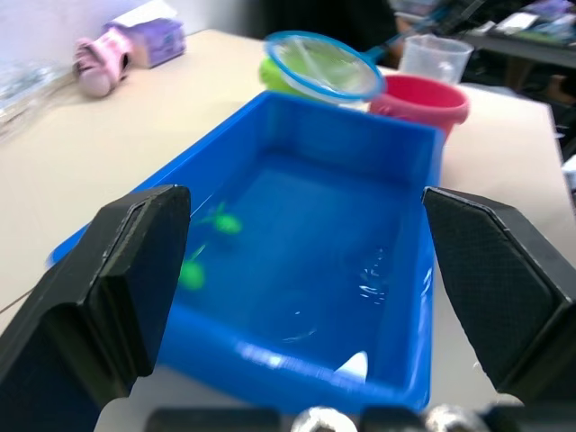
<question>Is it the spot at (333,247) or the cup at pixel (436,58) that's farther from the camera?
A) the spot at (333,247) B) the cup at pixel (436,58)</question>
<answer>B</answer>
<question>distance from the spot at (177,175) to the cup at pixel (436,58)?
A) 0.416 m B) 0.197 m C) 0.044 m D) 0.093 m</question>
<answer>A</answer>
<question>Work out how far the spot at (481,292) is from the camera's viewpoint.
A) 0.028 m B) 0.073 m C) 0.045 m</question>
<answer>B</answer>
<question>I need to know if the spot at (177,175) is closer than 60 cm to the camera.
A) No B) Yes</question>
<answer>B</answer>
